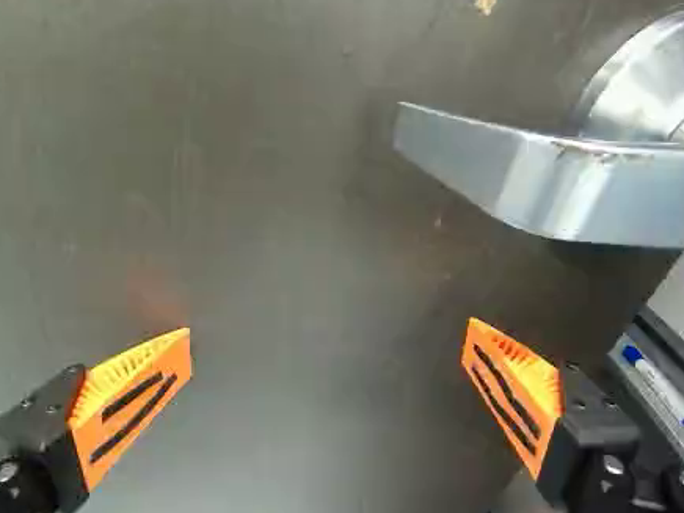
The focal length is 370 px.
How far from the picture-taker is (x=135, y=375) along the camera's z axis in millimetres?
138

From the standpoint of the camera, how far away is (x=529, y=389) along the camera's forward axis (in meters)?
0.14

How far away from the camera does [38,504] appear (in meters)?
0.09

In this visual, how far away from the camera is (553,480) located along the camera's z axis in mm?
123

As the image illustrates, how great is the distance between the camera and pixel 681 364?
0.52 metres

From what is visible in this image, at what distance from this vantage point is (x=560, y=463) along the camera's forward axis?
119 millimetres

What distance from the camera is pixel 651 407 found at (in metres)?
0.51

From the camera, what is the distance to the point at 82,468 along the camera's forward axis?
0.364 feet
